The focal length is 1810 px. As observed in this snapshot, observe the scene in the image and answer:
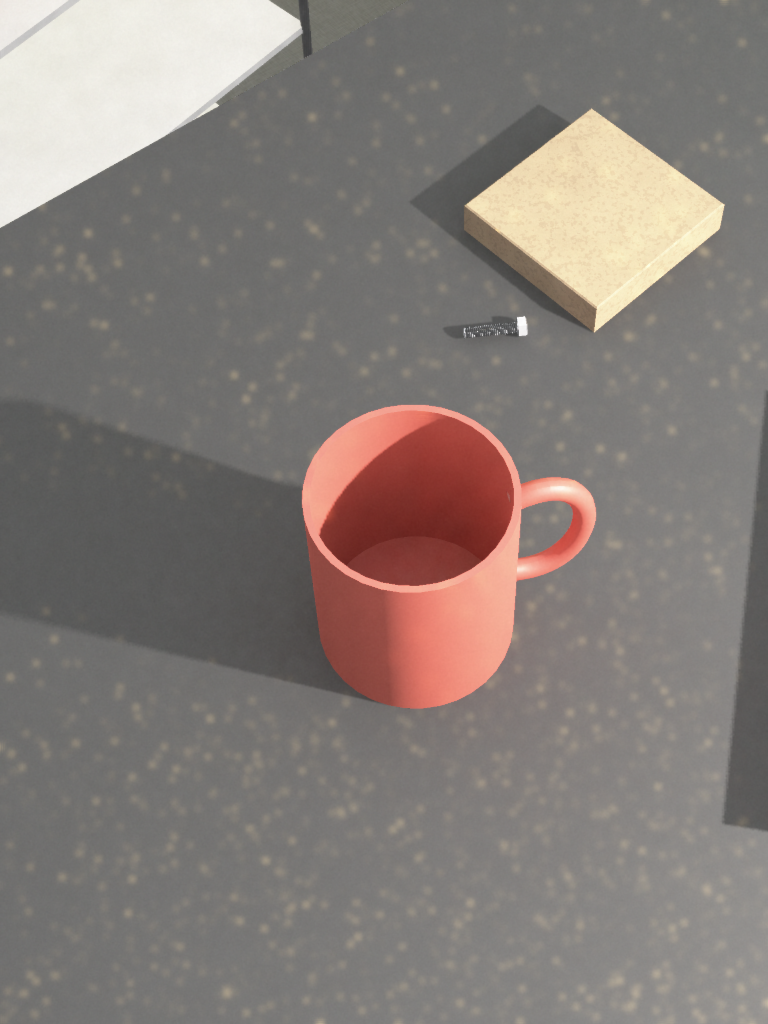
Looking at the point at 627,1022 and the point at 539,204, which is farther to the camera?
the point at 539,204

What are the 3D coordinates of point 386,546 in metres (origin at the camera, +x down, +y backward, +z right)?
(0.016, -0.848, 0.001)

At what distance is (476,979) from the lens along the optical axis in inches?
29.40

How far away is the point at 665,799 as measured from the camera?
0.784 metres

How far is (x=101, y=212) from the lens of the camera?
3.155ft

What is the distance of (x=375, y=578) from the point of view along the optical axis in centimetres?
83.9

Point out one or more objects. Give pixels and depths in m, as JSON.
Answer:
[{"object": "box", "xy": [592, 218], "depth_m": 0.923}, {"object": "bolt", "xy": [498, 329], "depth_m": 0.907}]

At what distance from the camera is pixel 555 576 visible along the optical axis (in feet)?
2.762

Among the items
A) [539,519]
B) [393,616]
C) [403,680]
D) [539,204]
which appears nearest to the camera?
[393,616]

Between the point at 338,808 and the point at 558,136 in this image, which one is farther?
the point at 558,136

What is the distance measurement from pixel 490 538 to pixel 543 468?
0.071 meters

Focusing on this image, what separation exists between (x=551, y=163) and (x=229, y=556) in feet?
0.896

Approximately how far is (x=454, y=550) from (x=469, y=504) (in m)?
0.043

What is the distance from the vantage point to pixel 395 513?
0.830 m

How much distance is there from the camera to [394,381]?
0.901 meters

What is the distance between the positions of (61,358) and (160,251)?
8.2cm

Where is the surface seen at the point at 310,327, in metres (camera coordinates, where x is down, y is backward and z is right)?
(-0.094, -0.919, -0.037)

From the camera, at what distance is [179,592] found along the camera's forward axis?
843mm
